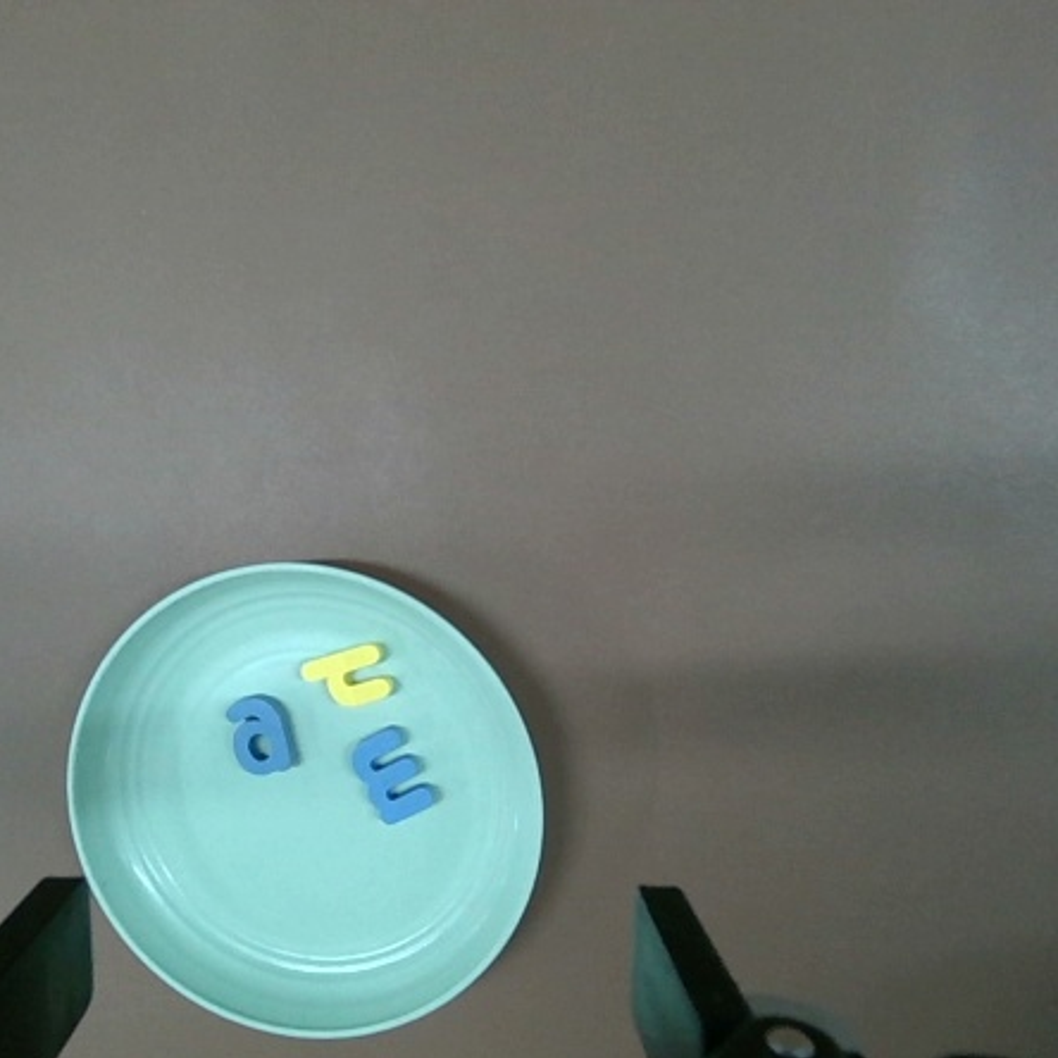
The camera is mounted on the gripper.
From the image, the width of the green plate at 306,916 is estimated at 197 mm.
